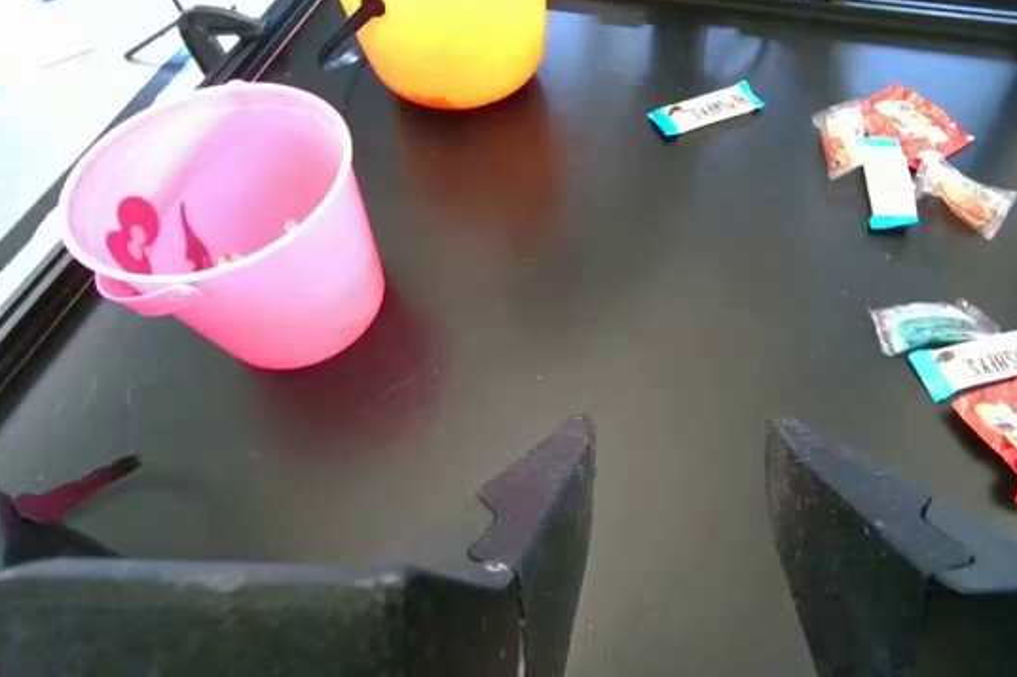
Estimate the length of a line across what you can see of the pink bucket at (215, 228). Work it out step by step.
Real size ≈ 15.7 cm
Opposite edges: (185, 99), (247, 361)
Apparent size = √((247 − 185)² + (361 − 99)²) = 269 px
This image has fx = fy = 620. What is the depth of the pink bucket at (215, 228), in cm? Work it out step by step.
Distance from the camera = focal length × real size / apparent size = 620 × 15.7 / 269 = 36.2 cm
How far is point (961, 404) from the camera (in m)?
0.36
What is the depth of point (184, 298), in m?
0.29
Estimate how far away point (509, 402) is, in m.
0.38
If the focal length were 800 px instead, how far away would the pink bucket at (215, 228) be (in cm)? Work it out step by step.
Distance from the camera = focal length × real size / apparent size = 800 × 15.7 / 269 = 46.7 cm
